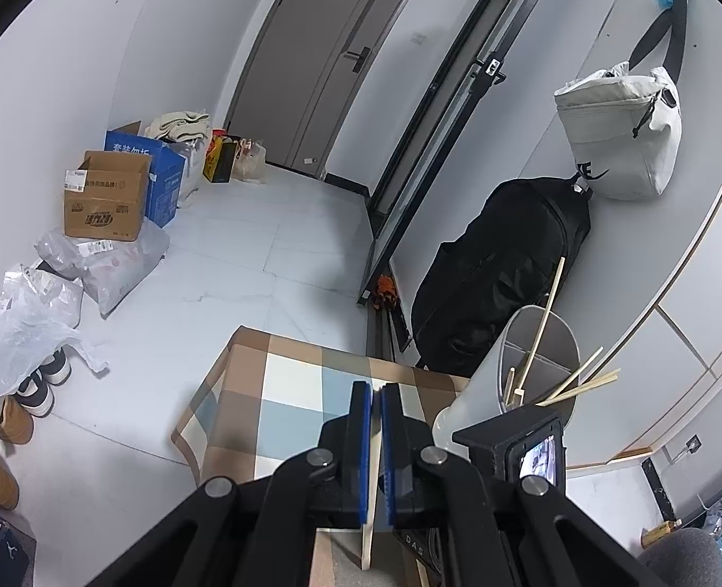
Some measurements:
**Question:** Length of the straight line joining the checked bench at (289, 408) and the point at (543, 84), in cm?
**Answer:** About 108.2 cm.

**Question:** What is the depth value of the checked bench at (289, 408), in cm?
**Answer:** The depth is 29.7 cm.

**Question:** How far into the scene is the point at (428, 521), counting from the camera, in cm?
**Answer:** I'd estimate 5.8 cm.

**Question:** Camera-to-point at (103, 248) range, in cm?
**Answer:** Approximately 71.8 cm.

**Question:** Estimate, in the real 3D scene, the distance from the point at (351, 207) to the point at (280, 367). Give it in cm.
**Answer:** Best guess: 196.1 cm.

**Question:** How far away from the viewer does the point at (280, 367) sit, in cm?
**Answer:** Looks like 33.4 cm.

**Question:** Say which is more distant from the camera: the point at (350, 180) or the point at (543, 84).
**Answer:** The point at (350, 180) is farther.

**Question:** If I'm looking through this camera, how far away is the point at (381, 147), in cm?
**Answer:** I'd say 228.7 cm.

